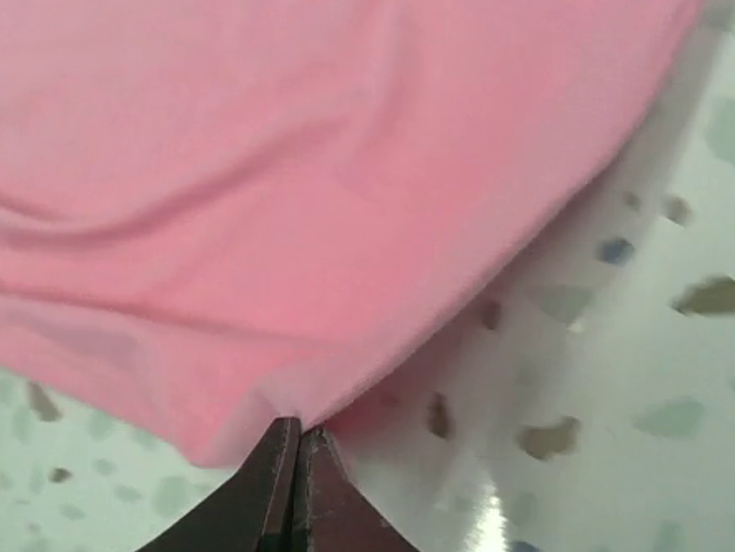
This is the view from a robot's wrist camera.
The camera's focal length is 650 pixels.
Operator: Quick one: depth of the spot at (x=712, y=373), in cm? Round it.
Robot: 19
Operator: What's the distance to the spot at (x=432, y=158) from the camera position, in cm? Round it.
Robot: 23
Operator: how much further back is the spot at (x=274, y=116) compared to the spot at (x=604, y=484)
I need it in cm. Round it.
Robot: 7
